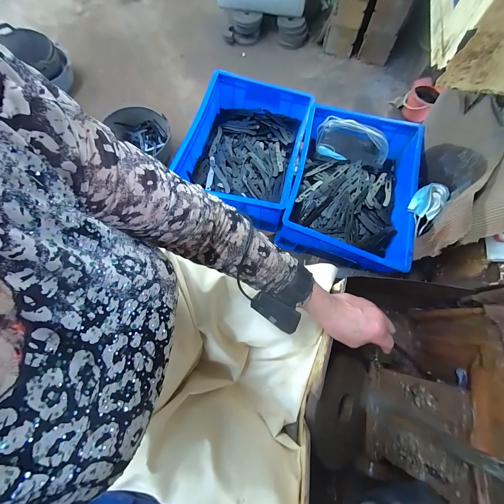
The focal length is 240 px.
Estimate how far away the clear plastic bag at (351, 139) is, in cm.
68.6
